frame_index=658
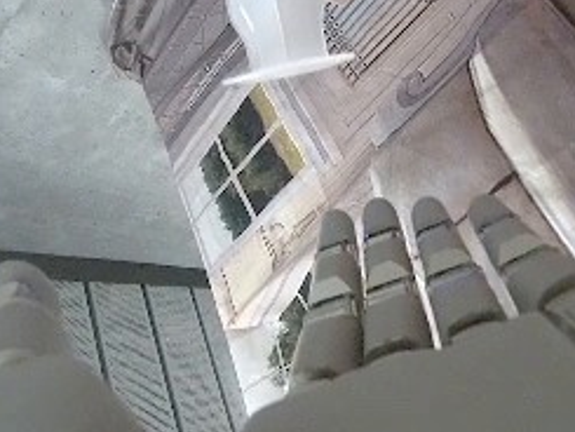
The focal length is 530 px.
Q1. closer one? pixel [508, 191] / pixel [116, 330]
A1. pixel [508, 191]

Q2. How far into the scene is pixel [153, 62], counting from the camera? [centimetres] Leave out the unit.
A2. 110.7

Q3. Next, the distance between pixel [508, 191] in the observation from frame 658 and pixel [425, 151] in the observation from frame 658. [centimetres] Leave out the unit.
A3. 10.7

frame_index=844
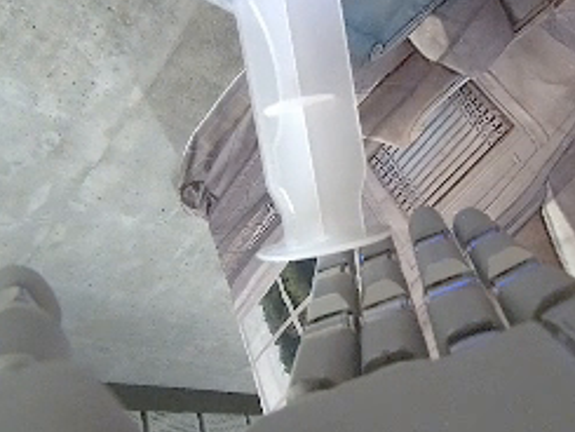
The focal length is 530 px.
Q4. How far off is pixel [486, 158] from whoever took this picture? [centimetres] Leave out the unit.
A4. 66.8

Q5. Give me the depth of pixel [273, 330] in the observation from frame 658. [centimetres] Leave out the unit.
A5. 76.3

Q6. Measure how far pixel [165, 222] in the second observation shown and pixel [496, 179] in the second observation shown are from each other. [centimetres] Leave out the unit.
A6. 80.2

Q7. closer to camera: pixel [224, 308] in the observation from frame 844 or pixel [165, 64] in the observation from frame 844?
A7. pixel [165, 64] in the observation from frame 844

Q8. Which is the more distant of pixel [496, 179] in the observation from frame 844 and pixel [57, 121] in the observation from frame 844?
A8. pixel [57, 121] in the observation from frame 844

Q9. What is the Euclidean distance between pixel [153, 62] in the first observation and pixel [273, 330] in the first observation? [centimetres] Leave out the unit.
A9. 60.8

